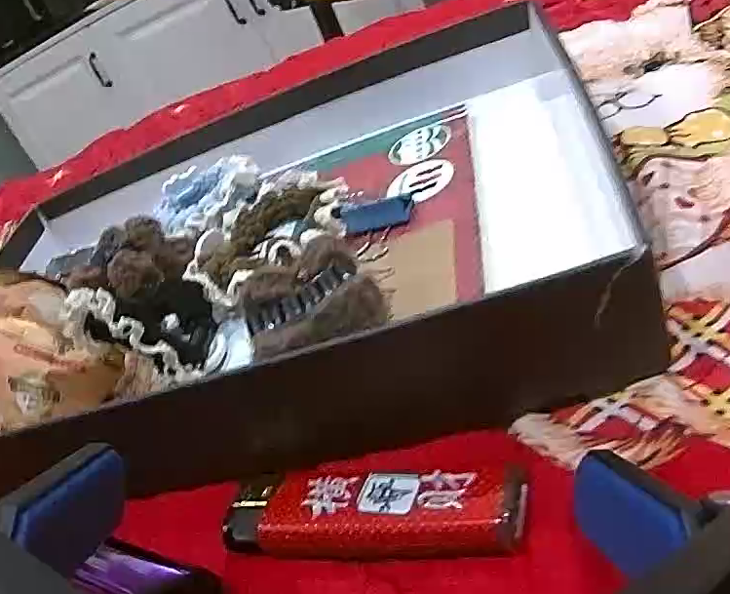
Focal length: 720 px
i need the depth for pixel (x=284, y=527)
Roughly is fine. 183 millimeters
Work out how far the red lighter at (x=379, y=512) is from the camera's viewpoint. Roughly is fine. 174 millimeters
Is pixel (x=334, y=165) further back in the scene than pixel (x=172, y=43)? nope
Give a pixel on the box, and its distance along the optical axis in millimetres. (x=413, y=385), 184 millimeters
